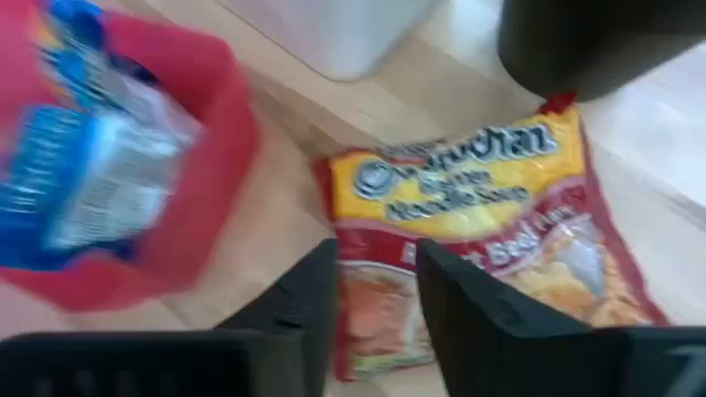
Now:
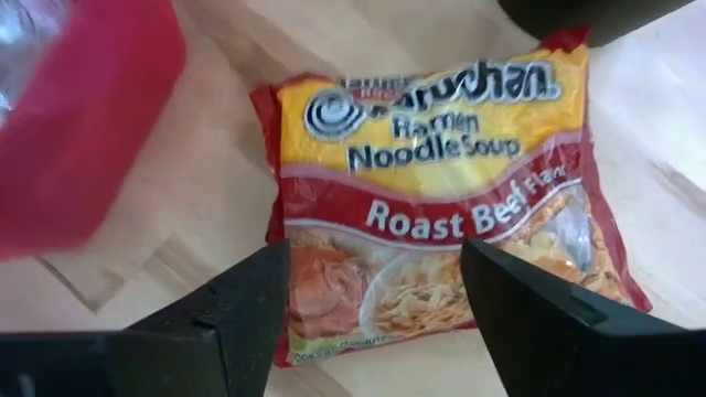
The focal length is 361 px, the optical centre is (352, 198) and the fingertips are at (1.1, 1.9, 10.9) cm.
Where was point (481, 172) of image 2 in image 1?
[495, 216]
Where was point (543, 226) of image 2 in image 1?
[553, 257]
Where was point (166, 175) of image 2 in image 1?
[250, 232]
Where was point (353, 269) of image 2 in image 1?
[397, 298]
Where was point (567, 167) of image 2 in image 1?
[574, 206]
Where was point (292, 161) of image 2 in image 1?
[344, 216]
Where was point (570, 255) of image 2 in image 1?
[581, 281]
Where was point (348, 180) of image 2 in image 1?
[388, 228]
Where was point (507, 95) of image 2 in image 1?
[512, 153]
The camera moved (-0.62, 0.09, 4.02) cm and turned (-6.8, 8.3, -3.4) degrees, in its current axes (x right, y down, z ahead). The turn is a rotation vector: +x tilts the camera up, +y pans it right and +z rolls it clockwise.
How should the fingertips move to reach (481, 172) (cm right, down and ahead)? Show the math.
Match in image 1: (495, 216)
Lens distortion: small
With the camera's turn undone = (495, 216) rotated by (6.8, -8.3, 3.4) degrees = (437, 180)
Shift in x = 437 − 481 = -44 px
Pixels from centre = 437 − 352 = 85 px
Depth = (focal length × move right − pixels from centre × move ahead) / shift = (361 × (-0.62) − 85 × 4.02) / (-44) = (-223.82 − 341.7) / (-44) = -565.52 / (-44) = 12.9 cm
Right of the camera = (x − centre x) × depth / focal length = (481 − 352) × 12.9 / 361 = 4.6 cm
Down from the camera = (y − centre y) × depth / focal length = (172 − 198) × 12.9 / 361 = -0.9 cm
Offset = (right, down, depth) − fingertips = (4.6, -0.9, 12.9) − (1.1, 1.9, 10.9) = (3.5, -2.8, 2.0) cm
Between the fingers? no
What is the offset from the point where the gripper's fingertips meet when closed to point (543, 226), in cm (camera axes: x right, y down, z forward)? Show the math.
Match in image 1: (553, 257)
Lens distortion: small
With the camera's turn undone = (553, 257) rotated by (6.8, -8.3, 3.4) degrees = (485, 221)
Shift in x = 485 − 543 = -58 px
Pixels from centre = 485 − 352 = 133 px
Depth = (focal length × move right − pixels from centre × move ahead) / shift = (361 × (-0.62) − 133 × 4.02) / (-58) = (-223.82 − 534.66) / (-58) = -758.48 / (-58) = 13.1 cm
Right of the camera = (x − centre x) × depth / focal length = (543 − 352) × 13.1 / 361 = 6.9 cm
Down from the camera = (y − centre y) × depth / focal length = (226 − 198) × 13.1 / 361 = 1.0 cm
Offset = (right, down, depth) − fingertips = (6.9, 1.0, 13.1) − (1.1, 1.9, 10.9) = (5.8, -0.9, 2.2) cm
Between the fingers? no
